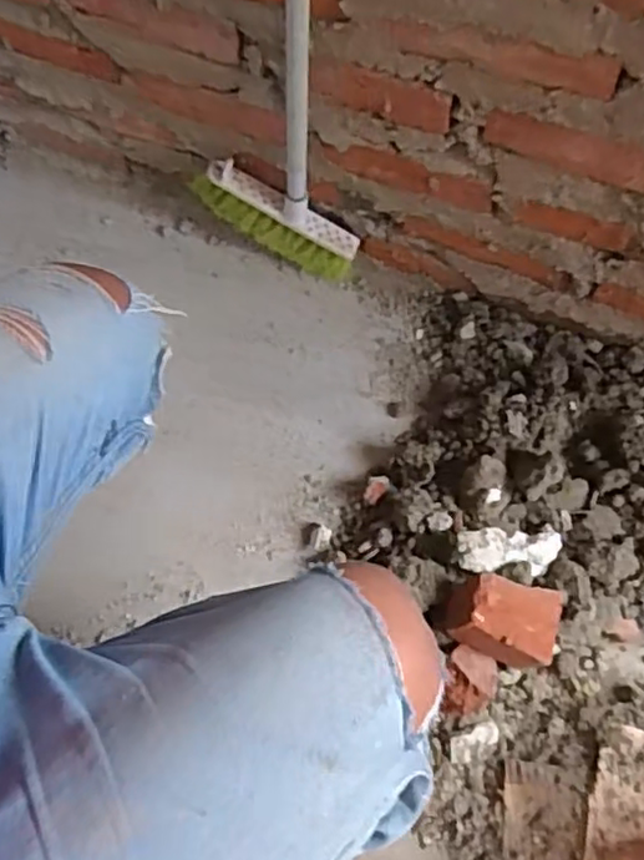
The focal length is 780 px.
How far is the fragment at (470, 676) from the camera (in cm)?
62.9
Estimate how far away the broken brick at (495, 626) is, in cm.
63.3
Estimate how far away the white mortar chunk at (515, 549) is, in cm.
65.6
